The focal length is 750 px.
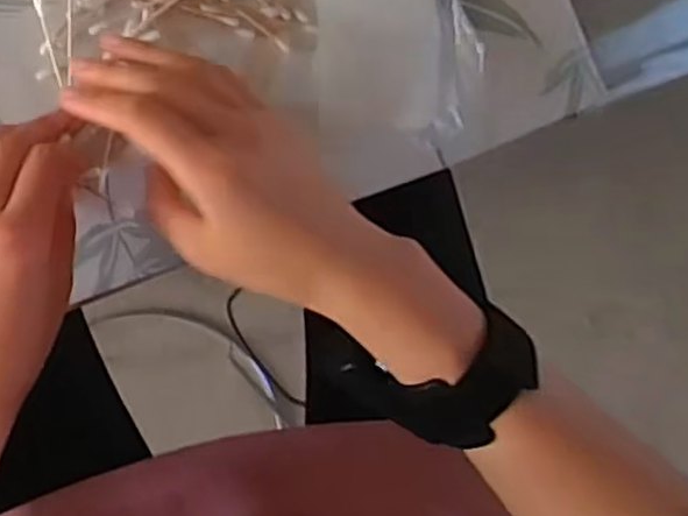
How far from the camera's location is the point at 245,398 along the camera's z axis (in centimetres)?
93.3

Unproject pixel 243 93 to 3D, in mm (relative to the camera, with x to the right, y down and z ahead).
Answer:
(-47, -77, 352)

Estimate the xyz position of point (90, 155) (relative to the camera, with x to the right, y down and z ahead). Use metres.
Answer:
(-0.132, -0.052, 0.377)

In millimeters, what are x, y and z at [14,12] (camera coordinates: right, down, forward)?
(-172, -128, 360)

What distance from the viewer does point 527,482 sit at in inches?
15.56

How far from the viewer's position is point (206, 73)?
0.342 meters

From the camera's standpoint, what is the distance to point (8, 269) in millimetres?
303

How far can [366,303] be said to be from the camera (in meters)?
0.354

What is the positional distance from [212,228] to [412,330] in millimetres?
96

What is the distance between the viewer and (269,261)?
0.341 metres

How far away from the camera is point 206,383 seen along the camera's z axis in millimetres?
941

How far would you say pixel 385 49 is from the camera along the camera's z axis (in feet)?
1.423

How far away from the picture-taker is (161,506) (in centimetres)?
41.9
